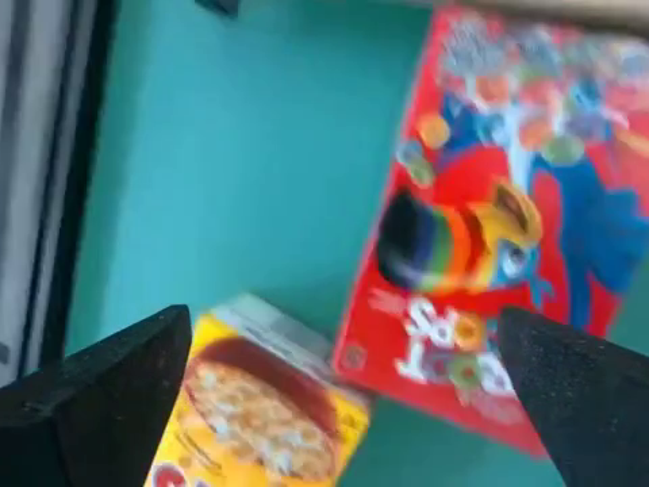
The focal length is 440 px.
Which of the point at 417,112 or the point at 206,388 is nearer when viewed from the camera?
the point at 417,112

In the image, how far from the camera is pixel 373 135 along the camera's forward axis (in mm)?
175

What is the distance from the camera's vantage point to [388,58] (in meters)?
0.170

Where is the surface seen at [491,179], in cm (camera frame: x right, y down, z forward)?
(4.7, -1.8, 12.5)

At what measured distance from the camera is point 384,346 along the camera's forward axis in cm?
13.8

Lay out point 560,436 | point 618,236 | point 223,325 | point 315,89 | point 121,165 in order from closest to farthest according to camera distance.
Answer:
point 560,436, point 618,236, point 223,325, point 315,89, point 121,165

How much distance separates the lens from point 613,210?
0.118m

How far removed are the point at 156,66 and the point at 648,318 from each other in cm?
22.2

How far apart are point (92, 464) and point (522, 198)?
4.61 inches

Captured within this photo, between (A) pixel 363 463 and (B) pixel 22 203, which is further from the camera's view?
(B) pixel 22 203

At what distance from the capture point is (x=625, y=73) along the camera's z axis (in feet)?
0.377

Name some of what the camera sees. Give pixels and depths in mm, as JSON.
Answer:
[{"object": "red box", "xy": [506, 257], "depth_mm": 126}, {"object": "yellow cereal box", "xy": [262, 420], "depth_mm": 156}]

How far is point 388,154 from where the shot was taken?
175 millimetres

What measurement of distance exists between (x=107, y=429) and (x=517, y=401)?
112 millimetres

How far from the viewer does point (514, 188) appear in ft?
0.405

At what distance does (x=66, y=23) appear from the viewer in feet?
0.639

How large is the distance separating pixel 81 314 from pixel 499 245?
0.207 meters

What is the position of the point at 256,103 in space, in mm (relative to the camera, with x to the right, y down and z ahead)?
(-29, -60, 186)
